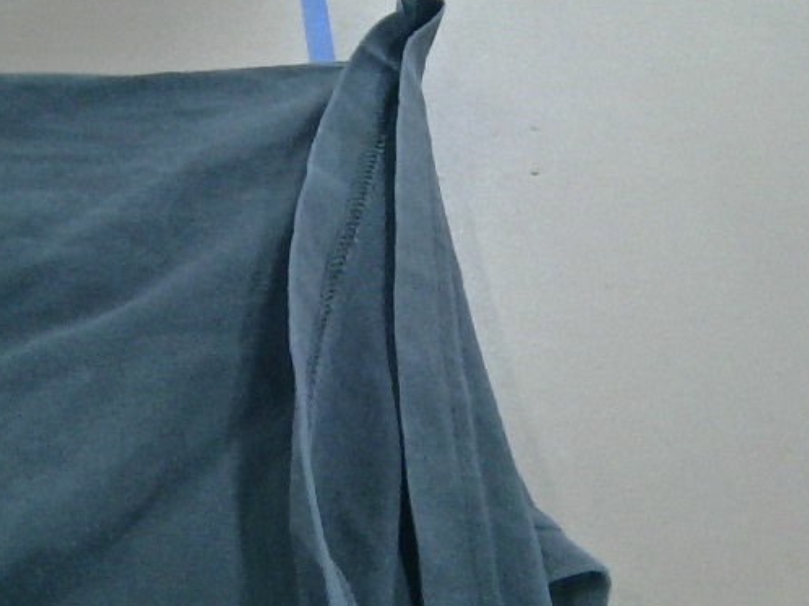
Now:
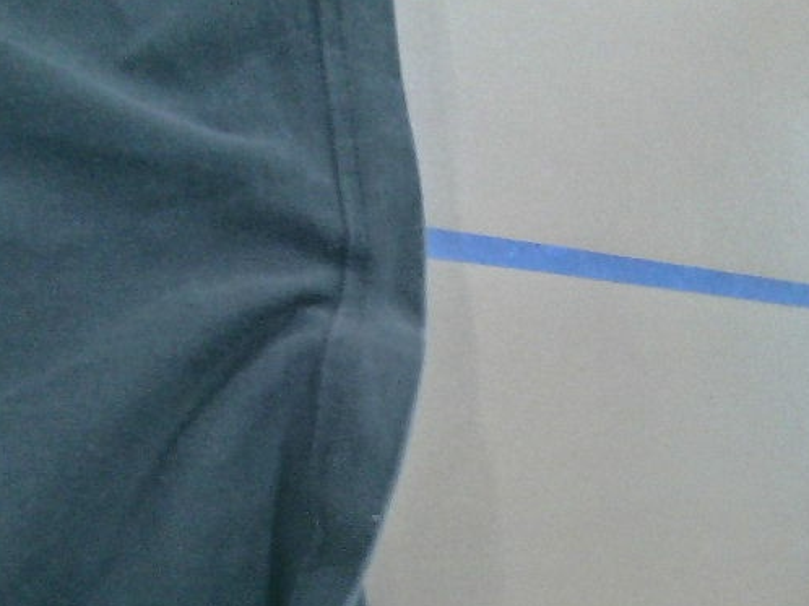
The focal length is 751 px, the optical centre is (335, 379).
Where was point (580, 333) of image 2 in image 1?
out of view
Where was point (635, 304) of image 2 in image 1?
out of view
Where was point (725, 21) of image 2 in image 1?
out of view
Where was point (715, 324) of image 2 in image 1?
out of view
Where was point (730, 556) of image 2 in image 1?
out of view
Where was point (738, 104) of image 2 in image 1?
out of view
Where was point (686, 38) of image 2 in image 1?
out of view
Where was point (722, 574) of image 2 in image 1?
out of view
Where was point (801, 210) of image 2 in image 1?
out of view
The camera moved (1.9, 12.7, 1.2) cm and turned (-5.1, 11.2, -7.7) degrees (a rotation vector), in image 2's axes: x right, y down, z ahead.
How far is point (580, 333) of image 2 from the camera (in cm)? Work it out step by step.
Match in image 1: out of view, so can't triangulate
Depth by eye ≈ 23.8 cm
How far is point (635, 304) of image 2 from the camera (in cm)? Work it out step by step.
Match in image 1: out of view, so can't triangulate
Depth by eye ≈ 25.1 cm
